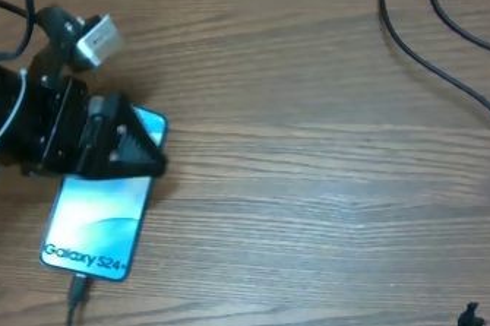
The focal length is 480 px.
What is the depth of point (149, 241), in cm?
42.7
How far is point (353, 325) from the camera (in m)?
0.386
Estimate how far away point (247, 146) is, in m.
0.439
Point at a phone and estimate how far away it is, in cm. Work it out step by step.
Pixel: (98, 212)
Endpoints: (53, 209), (139, 232)
Apparent span = √((139 − 53)² + (232 − 209)²) = 89 px
True span ≈ 8.2 cm
Depth = focal length × true span / apparent span = 480 × 8.2 / 89 = 44.2 cm
